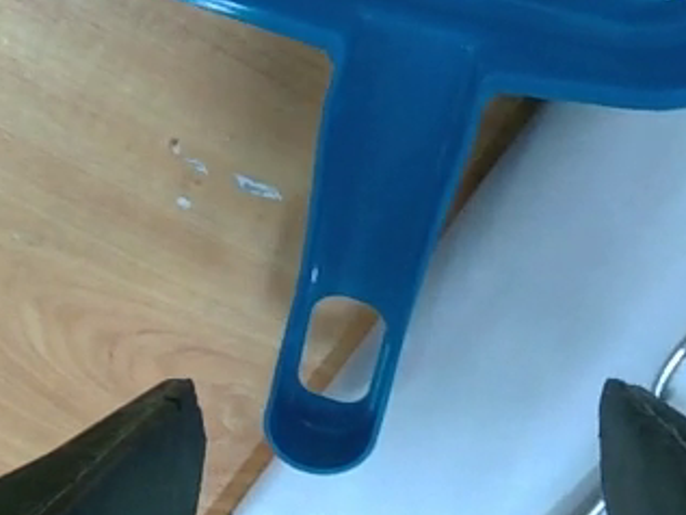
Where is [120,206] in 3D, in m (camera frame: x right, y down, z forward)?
(-0.039, -0.009, 0.169)

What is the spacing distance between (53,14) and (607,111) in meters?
0.092

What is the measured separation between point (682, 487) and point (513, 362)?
7.7 cm

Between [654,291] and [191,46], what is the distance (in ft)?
0.305

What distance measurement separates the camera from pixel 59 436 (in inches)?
7.52

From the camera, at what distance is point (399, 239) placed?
143 millimetres

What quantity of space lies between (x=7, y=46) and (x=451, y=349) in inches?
3.67

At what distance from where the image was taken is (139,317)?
17.9 cm

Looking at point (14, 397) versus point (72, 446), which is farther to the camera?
point (14, 397)

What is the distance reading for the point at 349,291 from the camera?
0.485 feet

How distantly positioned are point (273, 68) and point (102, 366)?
0.225ft

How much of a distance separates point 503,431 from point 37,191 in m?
0.099

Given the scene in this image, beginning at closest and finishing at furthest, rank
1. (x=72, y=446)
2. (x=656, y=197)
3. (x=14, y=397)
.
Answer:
(x=72, y=446)
(x=656, y=197)
(x=14, y=397)

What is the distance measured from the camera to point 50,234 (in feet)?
0.563

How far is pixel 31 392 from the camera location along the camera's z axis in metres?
0.186

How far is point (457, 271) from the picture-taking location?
168 millimetres

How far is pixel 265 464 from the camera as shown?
7.63 inches

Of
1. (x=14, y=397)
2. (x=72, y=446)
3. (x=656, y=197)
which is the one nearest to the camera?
(x=72, y=446)

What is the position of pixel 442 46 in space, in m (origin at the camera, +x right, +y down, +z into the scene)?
(0.014, -0.030, 0.133)

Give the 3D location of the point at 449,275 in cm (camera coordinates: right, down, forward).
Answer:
(1.9, 0.3, 16.8)

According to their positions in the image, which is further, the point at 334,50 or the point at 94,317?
the point at 94,317

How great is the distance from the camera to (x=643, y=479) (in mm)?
118

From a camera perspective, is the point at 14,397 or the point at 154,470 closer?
the point at 154,470
